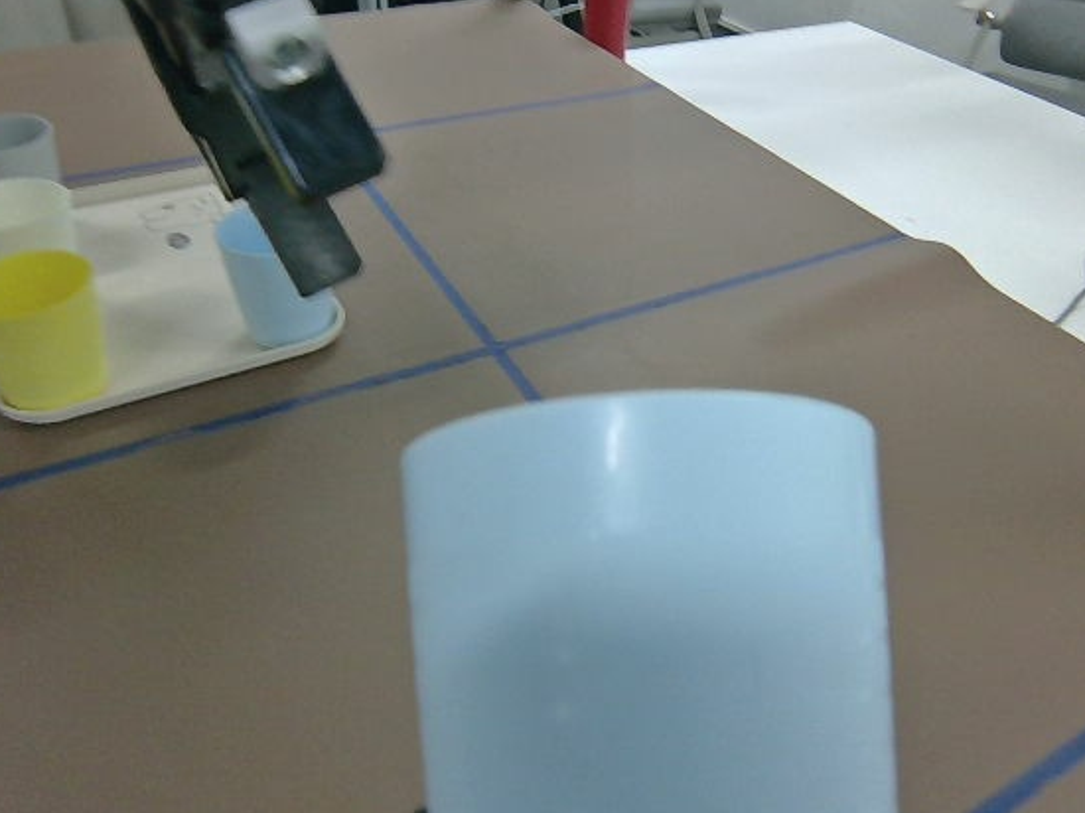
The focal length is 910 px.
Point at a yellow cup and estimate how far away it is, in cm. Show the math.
Position in the image: (26, 306)
Endpoints: (12, 255), (51, 410)
Apparent span = sqrt((51 - 12)**2 + (410 - 255)**2) = 160 px
Physical span ~ 9.8 cm
Depth = focal length * physical span / apparent span = 910 * 9.8 / 160 = 55.7 cm
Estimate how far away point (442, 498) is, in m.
0.122
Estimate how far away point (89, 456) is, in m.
0.539
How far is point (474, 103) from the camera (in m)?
1.016
